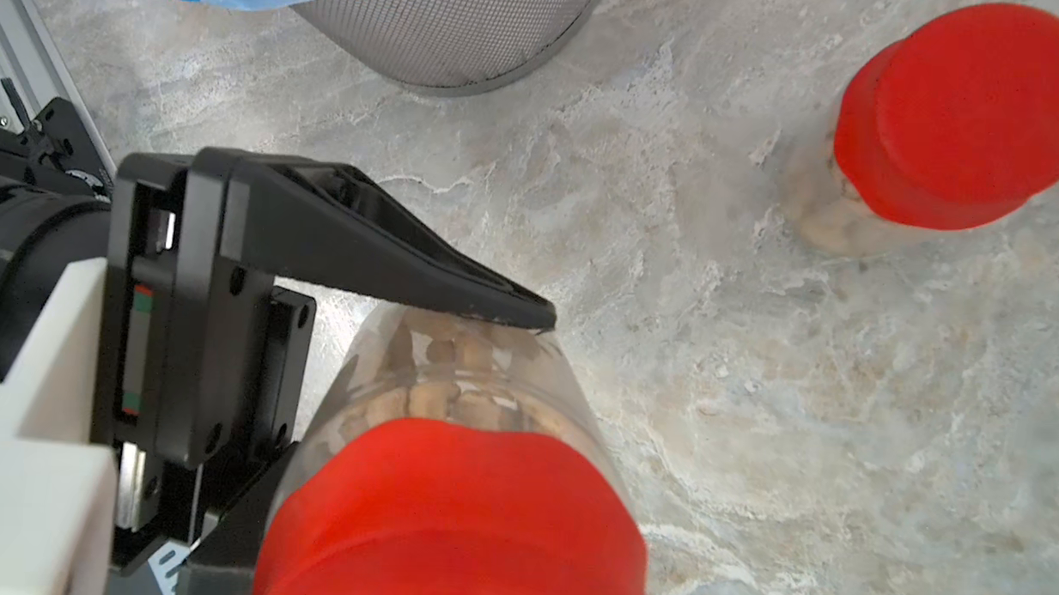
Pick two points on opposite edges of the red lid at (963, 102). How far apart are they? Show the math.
Actual size ≈ 6.5 cm
Endpoints: (915, 33), (1028, 197)
Size in pixels = √((1028 - 915)² + (197 - 33)²) = 199 px
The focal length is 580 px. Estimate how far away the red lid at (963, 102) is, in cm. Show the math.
Distance = focal length × actual size / size in pixels = 580 × 6.5 / 199 = 18.9 cm
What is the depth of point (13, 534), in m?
0.069
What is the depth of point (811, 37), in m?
0.329
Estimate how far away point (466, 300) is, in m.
0.134
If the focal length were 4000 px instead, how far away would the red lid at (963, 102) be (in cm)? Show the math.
Distance = focal length × actual size / size in pixels = 4000 × 6.5 / 199 = 130.7 cm
